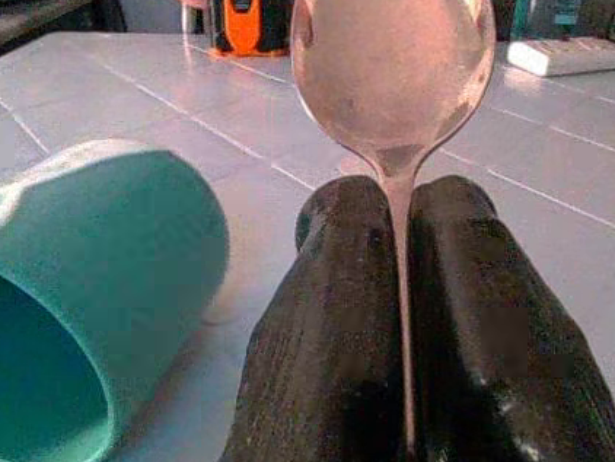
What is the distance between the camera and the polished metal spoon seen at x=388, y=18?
4.4 inches

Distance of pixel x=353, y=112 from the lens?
4.5 inches

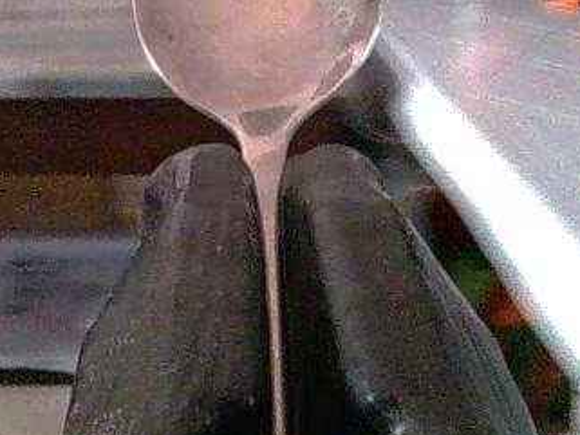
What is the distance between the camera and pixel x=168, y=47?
4.6 inches

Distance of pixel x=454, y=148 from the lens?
17.5 inches

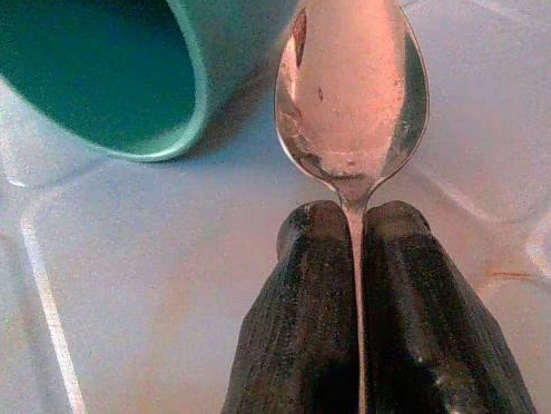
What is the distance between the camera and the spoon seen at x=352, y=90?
4.5 inches

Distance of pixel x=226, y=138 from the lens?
5.7 inches

